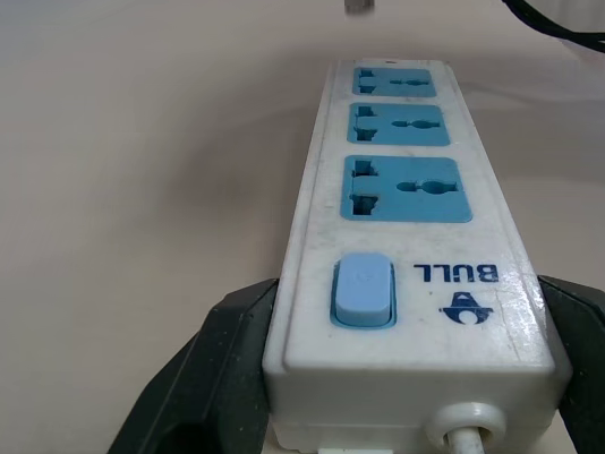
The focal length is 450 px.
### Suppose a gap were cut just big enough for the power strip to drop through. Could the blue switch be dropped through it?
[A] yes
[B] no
[A] yes

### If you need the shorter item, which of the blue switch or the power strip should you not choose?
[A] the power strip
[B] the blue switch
[A] the power strip

